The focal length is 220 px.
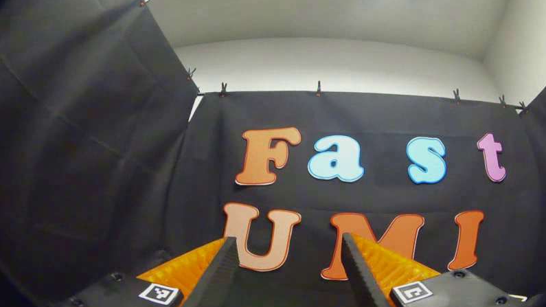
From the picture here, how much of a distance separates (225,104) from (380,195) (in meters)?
0.75

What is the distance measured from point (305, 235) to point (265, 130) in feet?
1.54

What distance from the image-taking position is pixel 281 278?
63.0 cm

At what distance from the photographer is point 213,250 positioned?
12.4 centimetres

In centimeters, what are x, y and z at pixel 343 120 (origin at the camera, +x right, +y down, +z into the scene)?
(27.3, -14.4, 81.6)

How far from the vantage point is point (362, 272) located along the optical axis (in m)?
0.09

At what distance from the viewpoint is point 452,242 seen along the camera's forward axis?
0.53m

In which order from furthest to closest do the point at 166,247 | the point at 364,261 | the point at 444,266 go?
the point at 166,247, the point at 444,266, the point at 364,261

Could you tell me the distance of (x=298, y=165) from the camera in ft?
2.56

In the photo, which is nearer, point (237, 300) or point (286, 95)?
point (237, 300)

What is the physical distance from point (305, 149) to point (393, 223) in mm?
435

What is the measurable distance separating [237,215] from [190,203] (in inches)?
7.69

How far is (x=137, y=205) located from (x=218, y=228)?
0.31m

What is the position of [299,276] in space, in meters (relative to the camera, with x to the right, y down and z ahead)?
(0.082, 0.469, 0.626)

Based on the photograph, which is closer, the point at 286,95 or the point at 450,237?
the point at 450,237

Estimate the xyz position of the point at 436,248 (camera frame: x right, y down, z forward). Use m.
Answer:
(0.554, 0.394, 0.537)

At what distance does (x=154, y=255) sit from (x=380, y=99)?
1.16m

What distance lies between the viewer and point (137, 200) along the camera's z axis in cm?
64.7

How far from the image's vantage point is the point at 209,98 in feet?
3.09

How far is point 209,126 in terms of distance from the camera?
89.3 cm

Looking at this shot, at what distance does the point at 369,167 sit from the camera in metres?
0.72

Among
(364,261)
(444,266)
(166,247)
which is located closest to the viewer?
(364,261)
